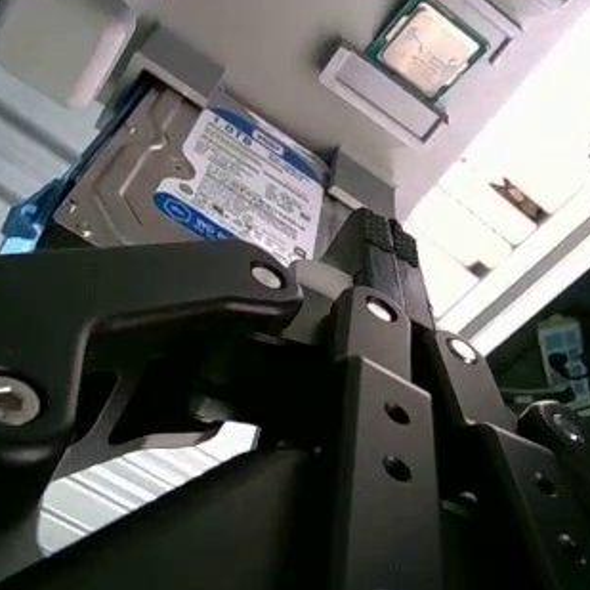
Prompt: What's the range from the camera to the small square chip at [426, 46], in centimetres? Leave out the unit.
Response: 30.7

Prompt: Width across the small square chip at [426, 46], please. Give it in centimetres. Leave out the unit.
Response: 3.5

